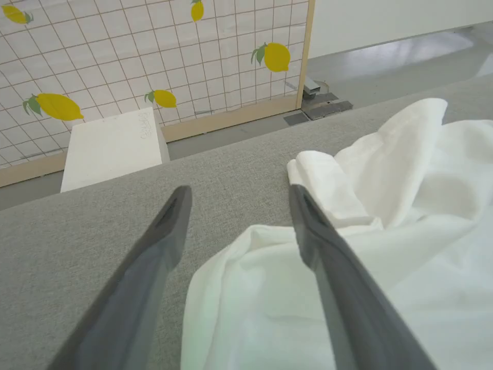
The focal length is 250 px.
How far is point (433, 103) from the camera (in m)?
0.190
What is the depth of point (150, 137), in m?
0.620
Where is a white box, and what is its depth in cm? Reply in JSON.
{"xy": [113, 146], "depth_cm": 61.0}
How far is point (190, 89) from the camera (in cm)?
70.1
